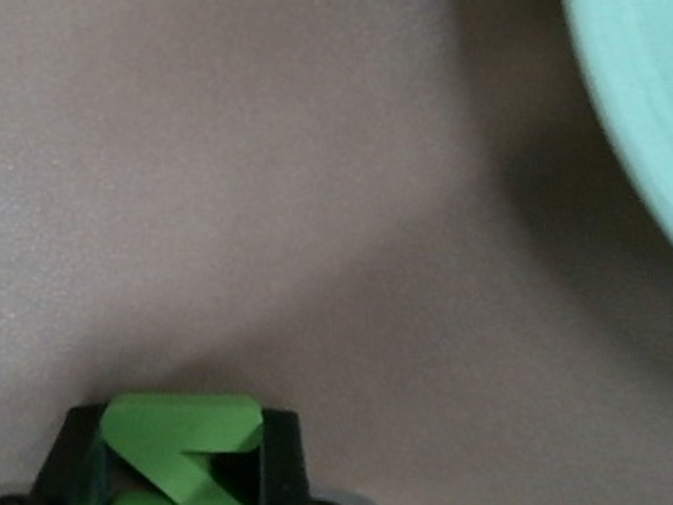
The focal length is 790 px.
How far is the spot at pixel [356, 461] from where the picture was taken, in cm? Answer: That's 16.5 cm.
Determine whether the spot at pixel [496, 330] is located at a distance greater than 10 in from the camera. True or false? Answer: False.
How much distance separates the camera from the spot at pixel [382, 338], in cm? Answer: About 16.1 cm.
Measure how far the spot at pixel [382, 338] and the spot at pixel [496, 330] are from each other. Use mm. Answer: Somewhere around 23 mm.
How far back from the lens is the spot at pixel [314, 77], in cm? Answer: Somewhere near 15.2 cm.
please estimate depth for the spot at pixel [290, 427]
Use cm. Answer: About 15.6 cm.
